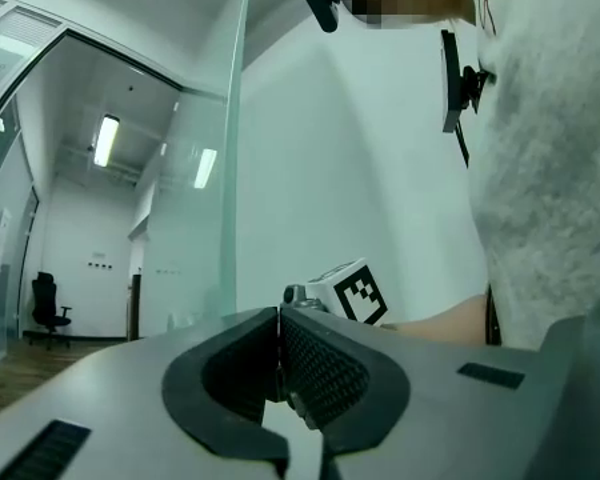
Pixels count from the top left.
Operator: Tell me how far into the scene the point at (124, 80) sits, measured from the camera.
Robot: 1.561 m.
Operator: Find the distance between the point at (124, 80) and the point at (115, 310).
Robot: approx 3.703 m
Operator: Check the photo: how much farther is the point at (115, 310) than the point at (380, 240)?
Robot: The gap is 2.176 m.
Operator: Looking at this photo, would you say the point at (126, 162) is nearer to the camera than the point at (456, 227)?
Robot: No
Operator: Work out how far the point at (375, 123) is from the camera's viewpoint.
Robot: Maybe 0.520 m.
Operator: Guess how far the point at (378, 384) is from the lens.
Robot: It's 0.054 m away.
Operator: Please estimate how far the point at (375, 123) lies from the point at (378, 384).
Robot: Just about 0.636 m.
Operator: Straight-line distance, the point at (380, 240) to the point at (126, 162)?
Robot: 4.406 m
